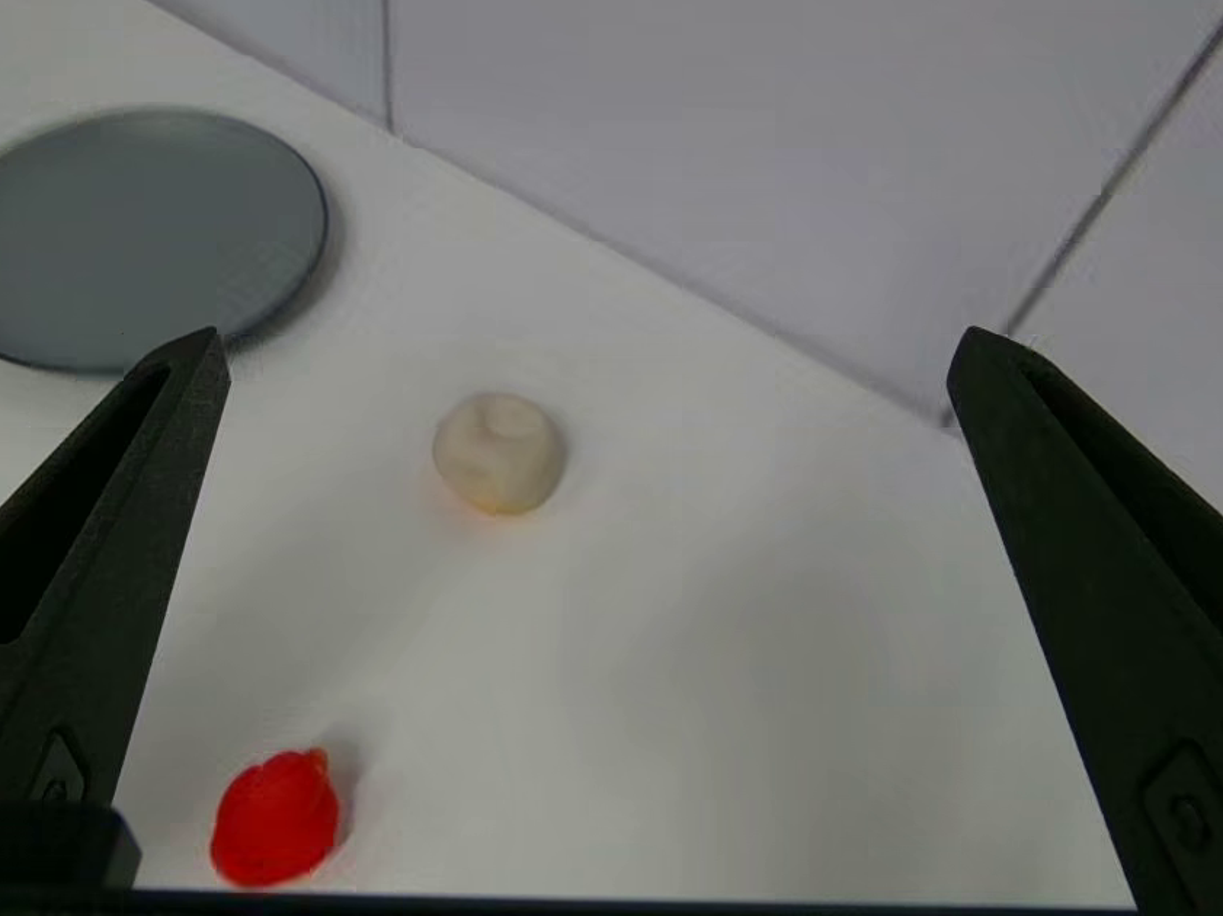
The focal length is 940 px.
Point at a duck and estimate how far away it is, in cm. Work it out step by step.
Location: (272, 817)
Endpoints: (211, 839), (340, 800)
Apparent size = sqrt((340 - 211)^2 + (839 - 800)^2) = 135 px
Real size: about 4.8 cm
Depth = focal length * real size / apparent size = 940 * 4.8 / 135 = 33.4 cm
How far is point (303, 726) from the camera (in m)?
0.395
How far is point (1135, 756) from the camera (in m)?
0.086
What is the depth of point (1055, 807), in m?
0.392
